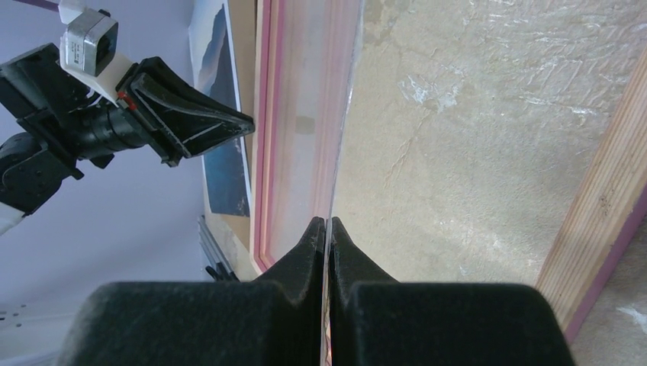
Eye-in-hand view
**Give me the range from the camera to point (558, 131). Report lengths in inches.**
5.3 in.

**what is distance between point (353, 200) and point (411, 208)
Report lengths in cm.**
6.2 cm.

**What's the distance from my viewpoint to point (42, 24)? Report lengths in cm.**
57.6 cm.

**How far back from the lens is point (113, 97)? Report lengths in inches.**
12.2 in.

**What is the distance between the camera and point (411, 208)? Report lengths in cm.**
21.1 cm.

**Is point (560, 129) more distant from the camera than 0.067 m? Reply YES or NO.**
YES.

